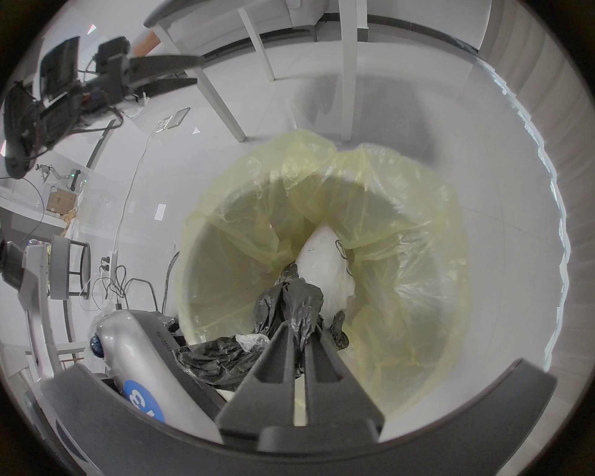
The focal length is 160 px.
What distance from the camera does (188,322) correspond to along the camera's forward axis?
0.121 meters

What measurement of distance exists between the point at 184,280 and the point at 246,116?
2.026 feet

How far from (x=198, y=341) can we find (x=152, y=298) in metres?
0.538

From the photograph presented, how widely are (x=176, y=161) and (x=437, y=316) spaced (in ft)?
2.746

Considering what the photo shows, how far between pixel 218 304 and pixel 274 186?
131mm

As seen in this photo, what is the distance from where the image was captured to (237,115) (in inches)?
19.91

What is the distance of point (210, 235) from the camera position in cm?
14.0

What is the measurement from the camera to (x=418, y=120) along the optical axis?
0.354 meters

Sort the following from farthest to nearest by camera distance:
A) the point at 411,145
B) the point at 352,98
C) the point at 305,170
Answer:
the point at 411,145, the point at 352,98, the point at 305,170

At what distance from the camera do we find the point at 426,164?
0.329 metres

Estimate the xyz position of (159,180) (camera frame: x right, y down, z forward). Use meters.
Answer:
(-0.597, -0.251, 0.539)

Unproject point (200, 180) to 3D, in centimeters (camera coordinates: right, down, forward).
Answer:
(-32.1, -19.5, 47.1)

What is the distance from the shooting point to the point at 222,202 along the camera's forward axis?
0.446ft

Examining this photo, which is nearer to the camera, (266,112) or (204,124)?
(266,112)

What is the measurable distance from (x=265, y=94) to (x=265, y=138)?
0.870 ft

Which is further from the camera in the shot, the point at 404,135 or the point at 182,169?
the point at 182,169

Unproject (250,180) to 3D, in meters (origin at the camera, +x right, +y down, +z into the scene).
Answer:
(-0.042, -0.051, 0.135)

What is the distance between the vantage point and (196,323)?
0.411 ft

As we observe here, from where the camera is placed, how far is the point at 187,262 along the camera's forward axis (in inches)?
5.16

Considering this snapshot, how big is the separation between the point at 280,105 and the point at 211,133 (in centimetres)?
28.8

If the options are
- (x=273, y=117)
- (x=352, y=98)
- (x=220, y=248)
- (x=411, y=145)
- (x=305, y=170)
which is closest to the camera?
(x=305, y=170)

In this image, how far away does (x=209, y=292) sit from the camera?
0.146 meters

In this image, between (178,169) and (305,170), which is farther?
(178,169)
